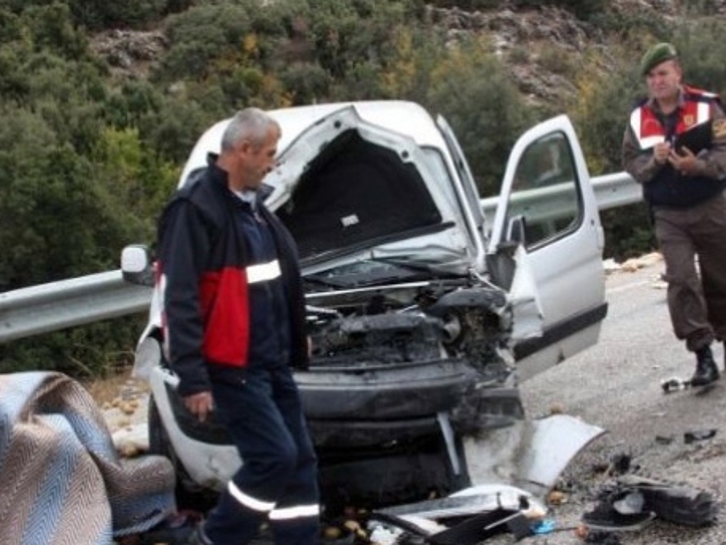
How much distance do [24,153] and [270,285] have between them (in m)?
24.2

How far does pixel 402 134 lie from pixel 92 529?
2.62 metres

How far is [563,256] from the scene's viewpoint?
6716 mm

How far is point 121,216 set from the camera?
85.0 ft

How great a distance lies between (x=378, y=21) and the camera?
133 ft

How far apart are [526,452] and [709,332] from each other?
1.73 metres

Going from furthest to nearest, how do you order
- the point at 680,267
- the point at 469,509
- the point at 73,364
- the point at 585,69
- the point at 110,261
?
the point at 585,69 → the point at 110,261 → the point at 73,364 → the point at 680,267 → the point at 469,509

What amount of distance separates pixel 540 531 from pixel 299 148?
7.71 ft

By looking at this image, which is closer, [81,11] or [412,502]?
[412,502]

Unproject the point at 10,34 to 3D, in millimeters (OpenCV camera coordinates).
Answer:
(-11093, -7496, 38502)

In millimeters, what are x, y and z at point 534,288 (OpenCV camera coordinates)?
(815, 75, 5835)

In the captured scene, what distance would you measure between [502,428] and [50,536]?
1939 millimetres

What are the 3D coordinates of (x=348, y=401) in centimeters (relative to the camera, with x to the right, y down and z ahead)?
(-6, 53, 503)

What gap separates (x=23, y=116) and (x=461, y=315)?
1009 inches

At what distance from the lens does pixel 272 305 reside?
4.49 meters

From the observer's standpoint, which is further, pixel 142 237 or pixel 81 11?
pixel 81 11

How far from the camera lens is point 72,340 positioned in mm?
14947

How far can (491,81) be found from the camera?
2688cm

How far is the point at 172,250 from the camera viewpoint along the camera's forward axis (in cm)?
436

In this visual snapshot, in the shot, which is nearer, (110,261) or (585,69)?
(110,261)

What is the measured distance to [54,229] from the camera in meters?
25.8

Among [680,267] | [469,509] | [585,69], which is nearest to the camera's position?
[469,509]

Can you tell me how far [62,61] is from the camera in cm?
3618
